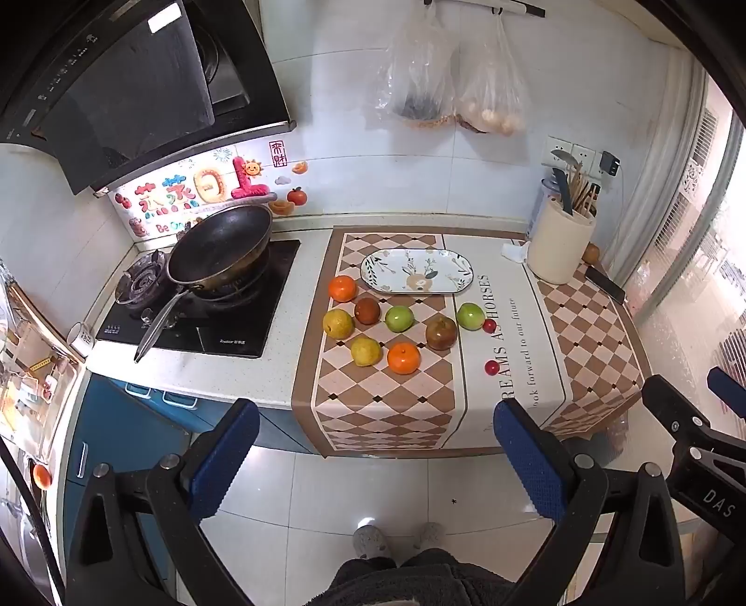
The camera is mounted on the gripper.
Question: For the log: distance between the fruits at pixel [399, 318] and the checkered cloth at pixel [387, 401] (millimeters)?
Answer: 168 mm.

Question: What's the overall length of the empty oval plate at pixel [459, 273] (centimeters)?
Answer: 28.1 cm.

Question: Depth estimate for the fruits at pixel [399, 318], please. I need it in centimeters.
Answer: 57.3 cm.

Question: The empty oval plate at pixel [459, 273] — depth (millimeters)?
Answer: 692 mm.

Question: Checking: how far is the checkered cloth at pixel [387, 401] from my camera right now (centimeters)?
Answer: 50.6 cm.

